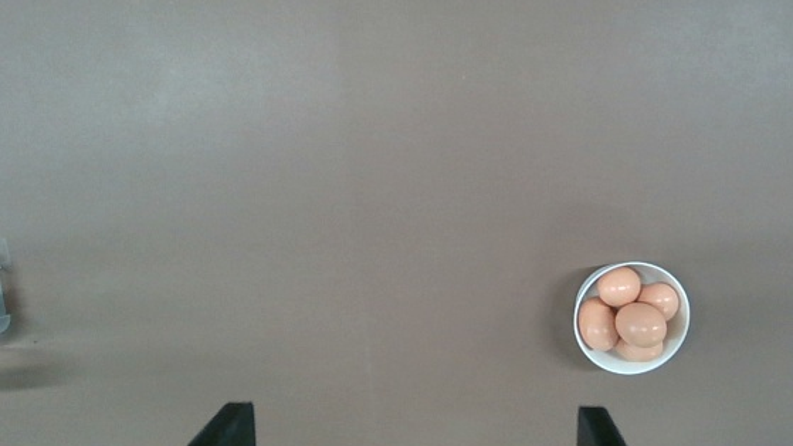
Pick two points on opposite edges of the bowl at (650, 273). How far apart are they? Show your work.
Physical span ≈ 11.6 cm
Edge pixels: (631, 262), (631, 374)
Span in the image = 374 − 262 = 112 px
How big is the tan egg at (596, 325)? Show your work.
Physical span ≈ 5.1 cm
Edge pixels: (592, 299), (601, 349)
Span in the image = √((601 − 592)² + (349 − 299)²) = 51 px
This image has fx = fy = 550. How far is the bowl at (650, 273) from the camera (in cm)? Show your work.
Depth = focal length × physical span / span in the image = 550 × 11.6 / 112 = 57.0 cm
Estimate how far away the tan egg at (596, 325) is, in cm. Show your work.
Depth = focal length × physical span / span in the image = 550 × 5.1 / 51 = 55.0 cm
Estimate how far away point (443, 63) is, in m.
0.564
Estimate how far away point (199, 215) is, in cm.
58.4
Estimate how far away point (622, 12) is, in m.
0.558
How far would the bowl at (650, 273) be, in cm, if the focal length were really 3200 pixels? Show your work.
Depth = focal length × physical span / span in the image = 3200 × 11.6 / 112 = 331.4 cm
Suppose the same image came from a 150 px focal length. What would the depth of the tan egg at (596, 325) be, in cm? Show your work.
Depth = focal length × physical span / span in the image = 150 × 5.1 / 51 = 15.0 cm
